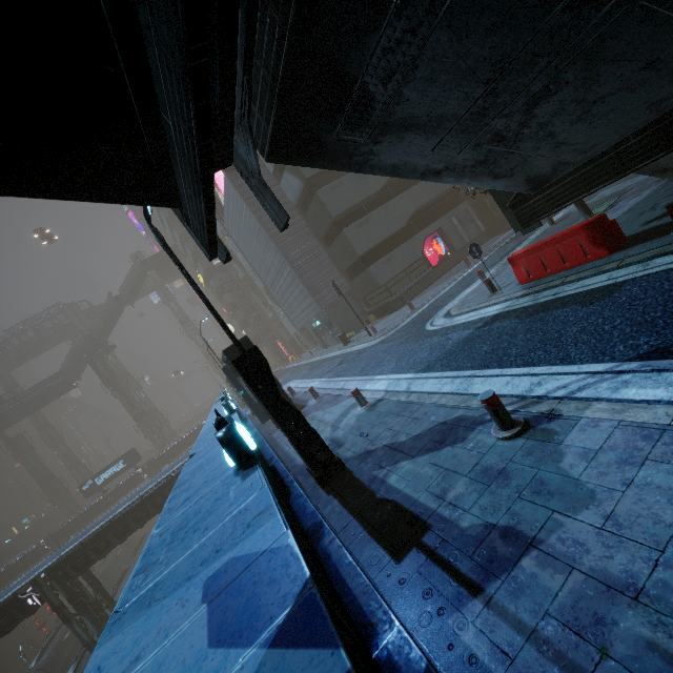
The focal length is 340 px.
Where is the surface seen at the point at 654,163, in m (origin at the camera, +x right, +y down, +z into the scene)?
(7.86, -4.27, 8.31)

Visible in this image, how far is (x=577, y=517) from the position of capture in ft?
9.81

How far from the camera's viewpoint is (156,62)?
2693mm

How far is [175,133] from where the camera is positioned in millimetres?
3348

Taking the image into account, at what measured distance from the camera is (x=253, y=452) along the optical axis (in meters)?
3.55

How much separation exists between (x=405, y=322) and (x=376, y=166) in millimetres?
11892

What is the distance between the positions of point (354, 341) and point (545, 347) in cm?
1682

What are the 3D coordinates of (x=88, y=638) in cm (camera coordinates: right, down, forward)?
(-1558, 1902, 2117)

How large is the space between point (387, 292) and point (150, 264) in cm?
4806

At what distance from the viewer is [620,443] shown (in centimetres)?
338

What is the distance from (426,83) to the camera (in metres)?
4.29

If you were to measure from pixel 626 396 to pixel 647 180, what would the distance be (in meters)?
12.5

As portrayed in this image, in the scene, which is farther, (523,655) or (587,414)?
(587,414)

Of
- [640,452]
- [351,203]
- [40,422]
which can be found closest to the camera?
[640,452]

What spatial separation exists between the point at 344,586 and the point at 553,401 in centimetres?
413

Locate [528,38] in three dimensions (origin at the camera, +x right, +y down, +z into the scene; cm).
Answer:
(217, -336, 380)

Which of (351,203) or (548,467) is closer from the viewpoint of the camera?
(548,467)

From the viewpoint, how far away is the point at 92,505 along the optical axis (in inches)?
1811

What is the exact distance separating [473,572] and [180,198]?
5662 millimetres

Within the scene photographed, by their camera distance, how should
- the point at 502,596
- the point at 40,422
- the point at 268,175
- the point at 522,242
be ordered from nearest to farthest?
the point at 502,596 < the point at 522,242 < the point at 268,175 < the point at 40,422

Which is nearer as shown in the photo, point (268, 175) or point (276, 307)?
point (268, 175)

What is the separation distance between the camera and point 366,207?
80.5 ft

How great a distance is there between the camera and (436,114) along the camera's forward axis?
15.8ft
